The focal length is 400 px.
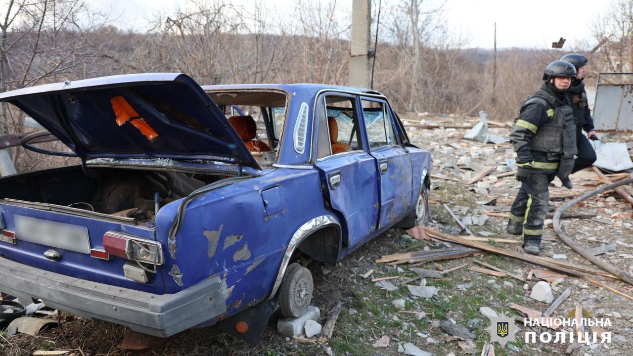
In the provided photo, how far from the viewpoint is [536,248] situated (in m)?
4.72

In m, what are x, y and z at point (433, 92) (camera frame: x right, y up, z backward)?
(5.88, 4.31, -20.16)

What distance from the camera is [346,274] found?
12.8 feet

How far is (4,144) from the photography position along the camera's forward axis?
3895 mm

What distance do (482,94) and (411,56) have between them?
4006mm

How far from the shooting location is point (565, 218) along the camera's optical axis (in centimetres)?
602

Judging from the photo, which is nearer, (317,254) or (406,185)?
(317,254)

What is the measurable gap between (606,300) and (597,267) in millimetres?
768

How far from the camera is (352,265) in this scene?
13.5 ft

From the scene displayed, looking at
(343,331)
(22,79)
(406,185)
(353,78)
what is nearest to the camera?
(343,331)

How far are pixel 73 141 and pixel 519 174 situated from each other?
4.61 m

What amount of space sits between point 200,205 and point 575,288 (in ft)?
12.4

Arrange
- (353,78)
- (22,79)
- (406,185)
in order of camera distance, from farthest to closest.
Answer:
(353,78) → (22,79) → (406,185)

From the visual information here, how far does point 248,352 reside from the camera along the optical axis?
269cm

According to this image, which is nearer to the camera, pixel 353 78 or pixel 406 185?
pixel 406 185

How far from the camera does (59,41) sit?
593 centimetres

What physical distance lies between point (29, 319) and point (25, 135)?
1904 millimetres

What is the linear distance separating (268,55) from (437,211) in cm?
562

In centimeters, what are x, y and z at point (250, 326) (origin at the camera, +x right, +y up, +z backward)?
(-42, -94, -254)

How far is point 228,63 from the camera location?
923cm

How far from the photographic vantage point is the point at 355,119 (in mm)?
3789

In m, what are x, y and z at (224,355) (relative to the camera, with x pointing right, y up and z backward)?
(-0.61, -1.18, -2.66)
